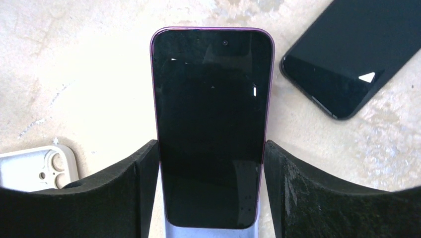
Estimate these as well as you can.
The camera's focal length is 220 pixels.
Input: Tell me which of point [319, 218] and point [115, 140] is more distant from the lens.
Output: Point [115, 140].
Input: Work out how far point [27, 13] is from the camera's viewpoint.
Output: 7.0 inches.
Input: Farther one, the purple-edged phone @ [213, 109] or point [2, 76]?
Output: Point [2, 76].
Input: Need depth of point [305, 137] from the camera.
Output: 6.8 inches.
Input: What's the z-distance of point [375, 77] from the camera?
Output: 6.3 inches.
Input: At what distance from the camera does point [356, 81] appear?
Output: 6.3 inches.
